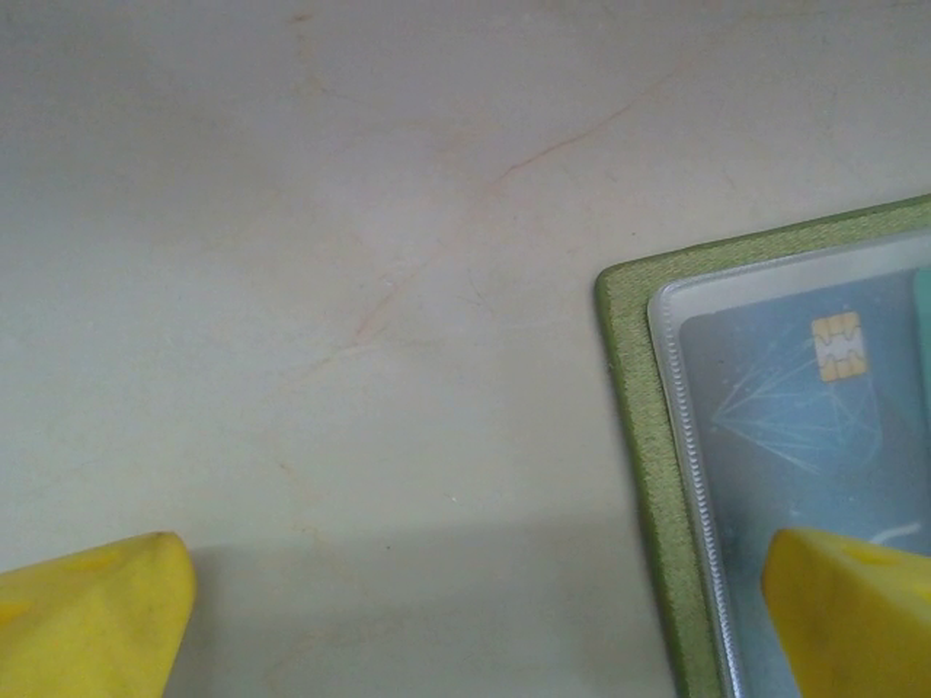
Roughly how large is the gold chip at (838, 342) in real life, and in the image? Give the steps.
Real size ≈ 1.2 cm
Edges: (833, 315), (845, 377)
Size in the image = √((845 − 833)² + (377 − 315)²) = 63 px
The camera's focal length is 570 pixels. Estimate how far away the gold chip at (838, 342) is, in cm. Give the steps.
Depth = focal length × real size ÷ size in the image = 570 × 1.2 ÷ 63 = 10.9 cm
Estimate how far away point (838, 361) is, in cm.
10.5
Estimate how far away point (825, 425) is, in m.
0.105
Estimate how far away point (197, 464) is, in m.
0.106
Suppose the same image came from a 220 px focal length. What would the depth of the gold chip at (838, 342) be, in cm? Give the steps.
Depth = focal length × real size ÷ size in the image = 220 × 1.2 ÷ 63 = 4.2 cm
